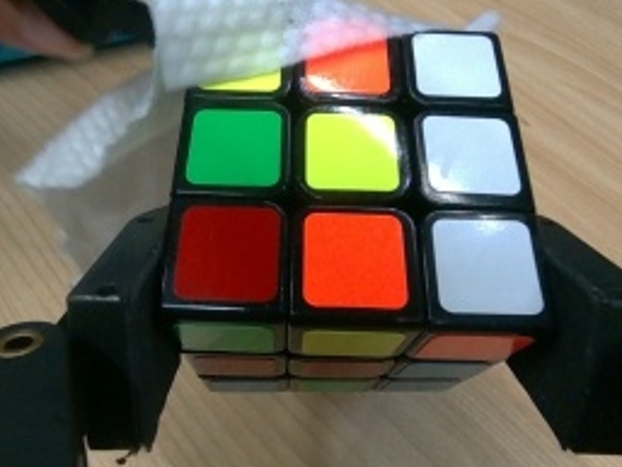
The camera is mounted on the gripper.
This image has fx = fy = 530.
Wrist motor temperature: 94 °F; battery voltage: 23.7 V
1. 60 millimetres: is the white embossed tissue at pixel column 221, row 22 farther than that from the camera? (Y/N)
Y
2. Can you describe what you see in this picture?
I see a scrambled puzzle cube between two black gripper jaws, with a white textured sheet draped over its far edge, above a light wood-grain surface.
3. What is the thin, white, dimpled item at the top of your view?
It looks like a textured wipe or tissue.
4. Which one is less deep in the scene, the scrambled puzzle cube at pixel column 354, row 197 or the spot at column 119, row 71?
scrambled puzzle cube at pixel column 354, row 197
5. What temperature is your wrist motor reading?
My wrist motor is reading 94 °F.
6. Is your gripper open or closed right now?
My gripper is open, with its jaws spread to either side of a cube.
